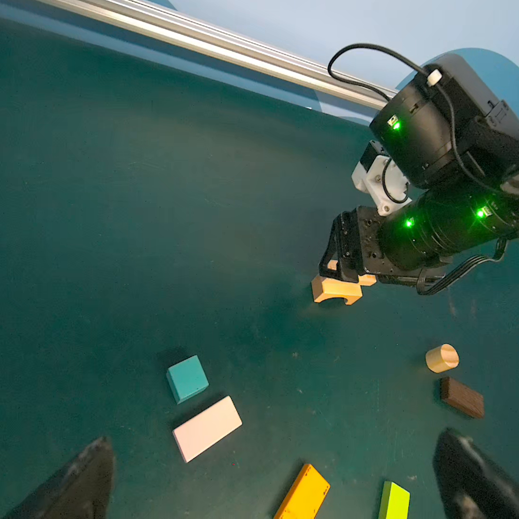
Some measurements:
Trimming the picture strip by strip from its top, does the teal cube at column 186, row 377 survive longer than the lime green brick at column 395, row 496?
=> No.
Putting the lime green brick at column 395, row 496 and the teal cube at column 186, row 377 in a lunchbox without changing their sideways order in the image, on which side does the teal cube at column 186, row 377 end up: left or right?
=> Left.
After turning the printed photo 180 degrees, which side of the teal cube at column 186, row 377 is the lime green brick at column 395, row 496 on, left or right?
=> Left.
